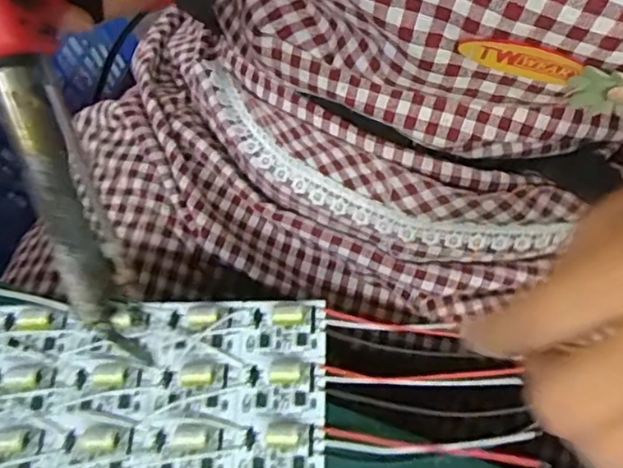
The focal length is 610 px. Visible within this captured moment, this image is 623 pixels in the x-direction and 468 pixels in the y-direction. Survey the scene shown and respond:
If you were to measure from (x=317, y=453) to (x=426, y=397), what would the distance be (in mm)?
47

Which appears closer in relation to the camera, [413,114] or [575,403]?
[575,403]

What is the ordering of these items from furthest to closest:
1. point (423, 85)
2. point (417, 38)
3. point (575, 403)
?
1. point (423, 85)
2. point (417, 38)
3. point (575, 403)

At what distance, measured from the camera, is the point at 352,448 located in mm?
254

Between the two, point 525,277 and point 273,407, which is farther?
point 525,277

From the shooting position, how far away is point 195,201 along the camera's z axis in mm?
363

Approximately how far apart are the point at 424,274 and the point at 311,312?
0.09 meters

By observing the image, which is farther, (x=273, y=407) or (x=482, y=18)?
(x=273, y=407)

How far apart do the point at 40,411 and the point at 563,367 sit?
0.659 ft

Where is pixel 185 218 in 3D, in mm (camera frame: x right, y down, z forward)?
(-73, -12, 372)

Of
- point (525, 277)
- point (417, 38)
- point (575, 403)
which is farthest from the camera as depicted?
point (525, 277)

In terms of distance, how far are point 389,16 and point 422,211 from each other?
0.13 meters

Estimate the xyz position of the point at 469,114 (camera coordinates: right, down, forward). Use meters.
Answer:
(0.072, -0.054, 0.263)

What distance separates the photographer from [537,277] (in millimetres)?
346

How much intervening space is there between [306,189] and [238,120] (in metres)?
0.06

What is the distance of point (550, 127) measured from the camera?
26.1 cm

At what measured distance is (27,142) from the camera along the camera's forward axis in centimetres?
19.2

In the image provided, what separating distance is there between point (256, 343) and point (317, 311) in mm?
28

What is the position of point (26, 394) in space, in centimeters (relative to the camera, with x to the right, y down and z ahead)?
(-11.2, 6.0, 26.8)

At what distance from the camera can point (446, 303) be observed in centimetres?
35.0

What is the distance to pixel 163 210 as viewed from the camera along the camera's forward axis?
0.37 meters

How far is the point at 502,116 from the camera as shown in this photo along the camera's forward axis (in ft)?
0.86

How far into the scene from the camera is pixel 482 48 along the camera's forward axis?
7.63 inches
